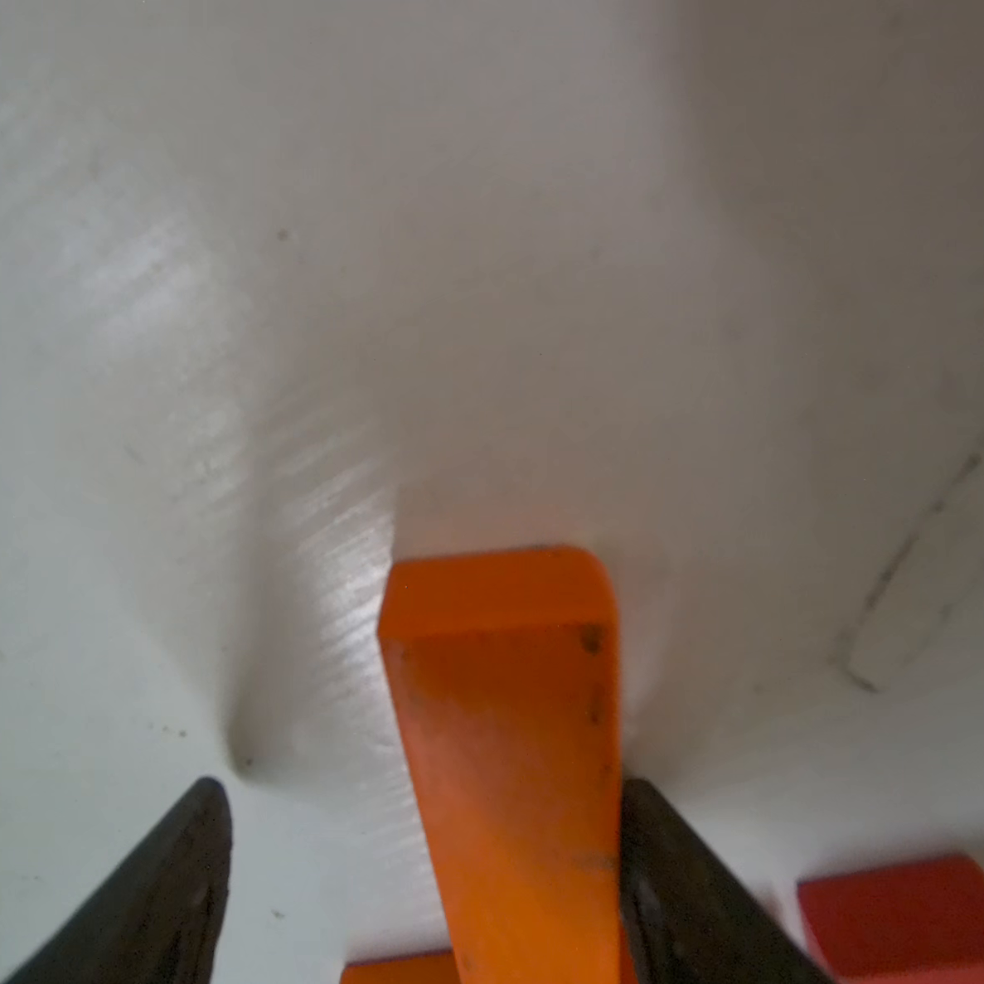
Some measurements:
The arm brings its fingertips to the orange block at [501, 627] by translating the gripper 0.009 meters right, 0.047 meters up and 0.012 meters back.
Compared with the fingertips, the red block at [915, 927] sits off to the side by 0.082 meters right.
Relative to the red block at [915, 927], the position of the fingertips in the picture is higher.
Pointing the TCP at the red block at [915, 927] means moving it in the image down.
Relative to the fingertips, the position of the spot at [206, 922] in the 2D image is lower.
